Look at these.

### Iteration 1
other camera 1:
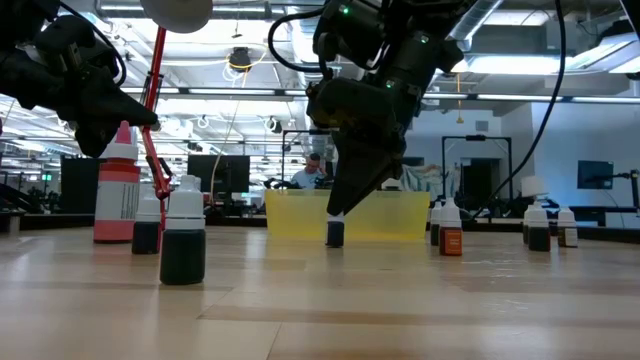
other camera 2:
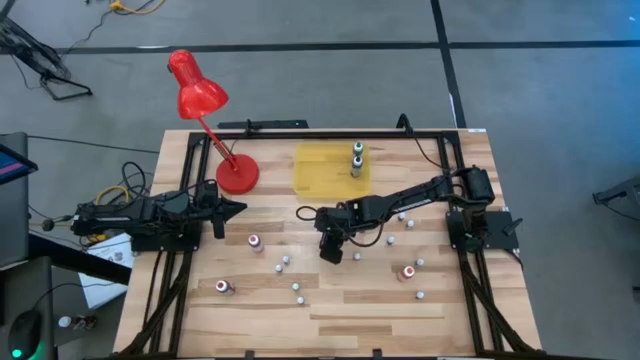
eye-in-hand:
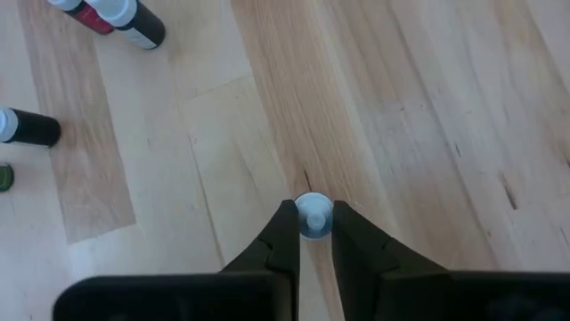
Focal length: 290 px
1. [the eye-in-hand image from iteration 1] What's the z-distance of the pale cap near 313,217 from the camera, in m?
0.104

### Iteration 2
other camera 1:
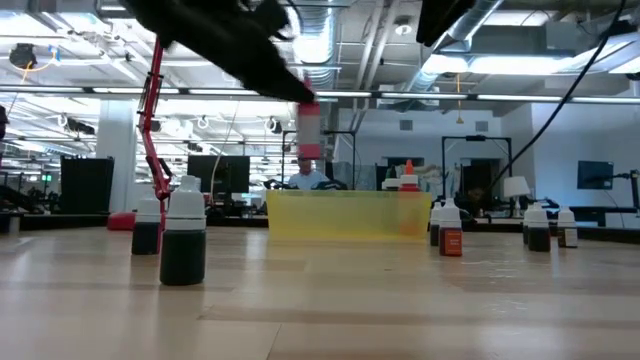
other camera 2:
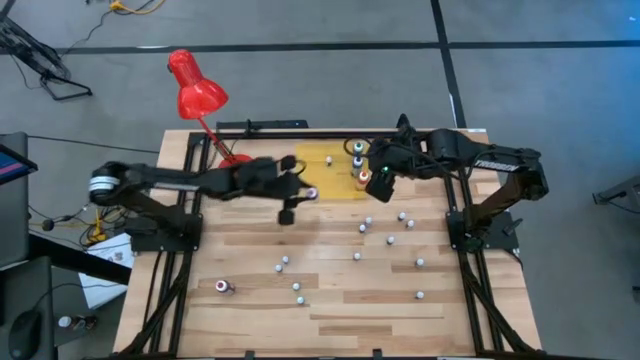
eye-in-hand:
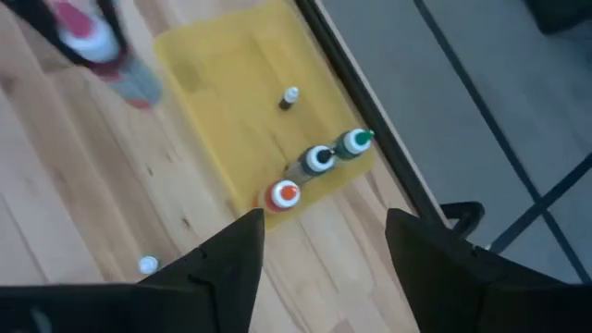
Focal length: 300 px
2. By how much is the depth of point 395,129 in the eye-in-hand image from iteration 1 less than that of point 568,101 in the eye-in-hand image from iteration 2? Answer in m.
1.937
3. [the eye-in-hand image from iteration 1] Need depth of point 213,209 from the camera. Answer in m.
0.151
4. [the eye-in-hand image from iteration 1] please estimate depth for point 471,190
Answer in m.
0.130
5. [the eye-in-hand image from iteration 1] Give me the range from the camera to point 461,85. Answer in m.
0.133
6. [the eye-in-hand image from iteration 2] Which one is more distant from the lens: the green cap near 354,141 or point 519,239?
point 519,239
